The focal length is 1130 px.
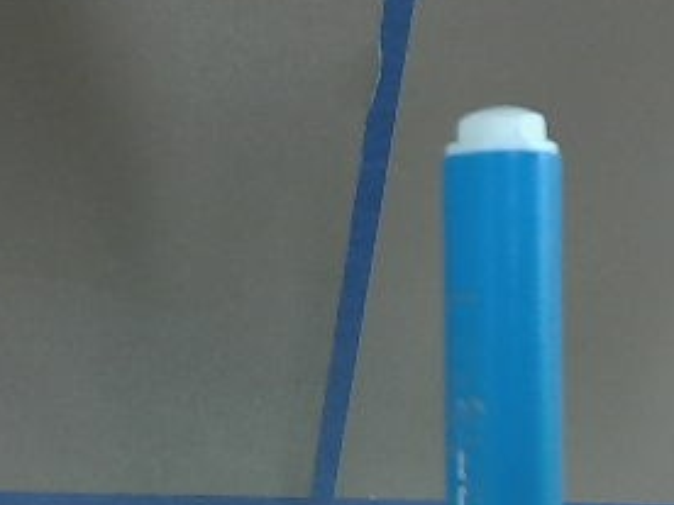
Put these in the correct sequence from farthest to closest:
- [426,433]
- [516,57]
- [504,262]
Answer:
[426,433] > [516,57] > [504,262]

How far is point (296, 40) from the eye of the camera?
1.247ft

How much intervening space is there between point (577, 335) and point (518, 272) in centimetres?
33.8

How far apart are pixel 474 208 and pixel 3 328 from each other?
342 millimetres

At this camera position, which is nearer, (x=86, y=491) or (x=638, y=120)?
(x=638, y=120)

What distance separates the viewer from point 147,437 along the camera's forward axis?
1.568 ft

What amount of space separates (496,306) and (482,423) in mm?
14

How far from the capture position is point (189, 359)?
456mm

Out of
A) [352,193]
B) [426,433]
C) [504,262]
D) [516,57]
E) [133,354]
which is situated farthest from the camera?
[426,433]

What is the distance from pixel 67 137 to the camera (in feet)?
1.303

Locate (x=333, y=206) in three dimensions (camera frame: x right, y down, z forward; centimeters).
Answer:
(-0.1, -1.7, 41.9)

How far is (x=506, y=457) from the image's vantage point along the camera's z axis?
0.131m

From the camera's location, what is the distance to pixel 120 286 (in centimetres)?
43.4

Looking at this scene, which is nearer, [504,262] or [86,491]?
[504,262]

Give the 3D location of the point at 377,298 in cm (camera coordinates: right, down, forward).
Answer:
(1.6, 1.8, 44.4)

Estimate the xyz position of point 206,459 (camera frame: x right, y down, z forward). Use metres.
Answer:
(-0.055, 0.088, 0.487)

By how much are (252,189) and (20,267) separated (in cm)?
9.2

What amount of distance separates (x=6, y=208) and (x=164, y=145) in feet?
0.207

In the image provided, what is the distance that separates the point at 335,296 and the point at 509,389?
311mm

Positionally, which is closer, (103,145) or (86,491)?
(103,145)

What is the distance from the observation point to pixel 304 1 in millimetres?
372

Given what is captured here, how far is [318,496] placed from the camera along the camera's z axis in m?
0.502

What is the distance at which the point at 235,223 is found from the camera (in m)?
0.420
